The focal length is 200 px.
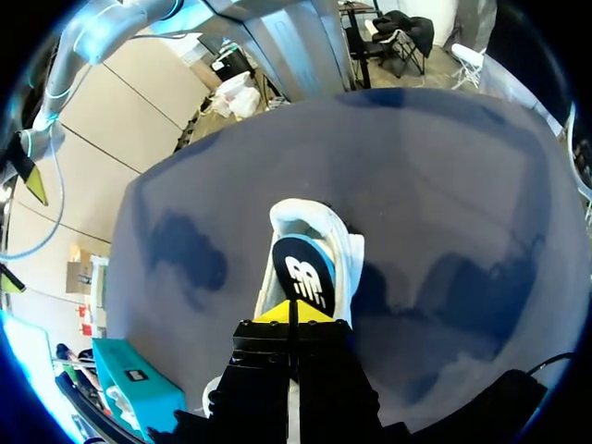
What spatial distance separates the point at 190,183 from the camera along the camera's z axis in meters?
0.419

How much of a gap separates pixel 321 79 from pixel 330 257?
674 millimetres

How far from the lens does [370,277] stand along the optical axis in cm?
21.9

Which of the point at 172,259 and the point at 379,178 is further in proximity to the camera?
the point at 172,259

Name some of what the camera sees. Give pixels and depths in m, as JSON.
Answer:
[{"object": "dark insole", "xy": [306, 277], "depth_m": 0.160}]

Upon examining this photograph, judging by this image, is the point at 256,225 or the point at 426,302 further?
the point at 256,225

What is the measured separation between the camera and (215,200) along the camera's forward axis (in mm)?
361

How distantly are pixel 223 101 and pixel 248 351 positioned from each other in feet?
7.897

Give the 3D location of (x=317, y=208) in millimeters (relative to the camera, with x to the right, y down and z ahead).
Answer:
(18, -14, 147)

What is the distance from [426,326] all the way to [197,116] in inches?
120.10

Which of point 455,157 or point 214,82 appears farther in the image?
point 214,82

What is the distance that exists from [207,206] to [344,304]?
1.075 feet

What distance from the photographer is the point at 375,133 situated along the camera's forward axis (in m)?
0.276

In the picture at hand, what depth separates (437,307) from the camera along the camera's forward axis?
173 millimetres

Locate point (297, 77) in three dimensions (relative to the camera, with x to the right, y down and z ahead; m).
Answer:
(0.010, -0.516, 0.532)

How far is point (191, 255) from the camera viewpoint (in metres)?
0.343

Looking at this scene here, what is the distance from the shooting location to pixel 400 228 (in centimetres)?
22.2

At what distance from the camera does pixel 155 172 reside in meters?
0.545
